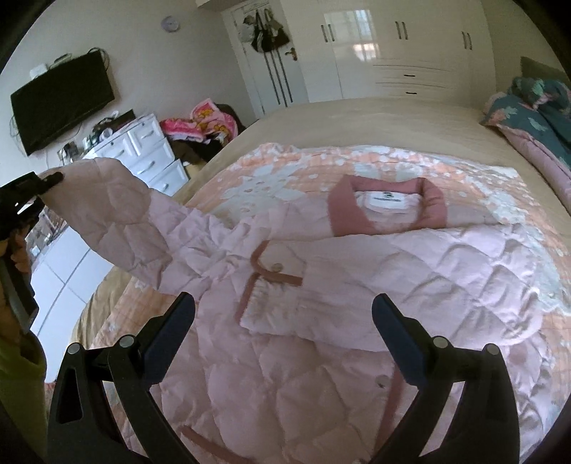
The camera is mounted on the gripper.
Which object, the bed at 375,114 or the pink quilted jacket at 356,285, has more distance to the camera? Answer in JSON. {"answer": "bed"}
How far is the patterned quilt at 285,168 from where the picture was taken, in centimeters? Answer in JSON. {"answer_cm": 62.4}
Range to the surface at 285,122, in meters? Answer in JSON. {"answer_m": 1.079}
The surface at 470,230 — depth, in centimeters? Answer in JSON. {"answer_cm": 23.8}
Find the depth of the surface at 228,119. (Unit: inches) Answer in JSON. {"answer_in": 74.3}
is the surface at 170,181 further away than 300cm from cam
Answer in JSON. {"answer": false}
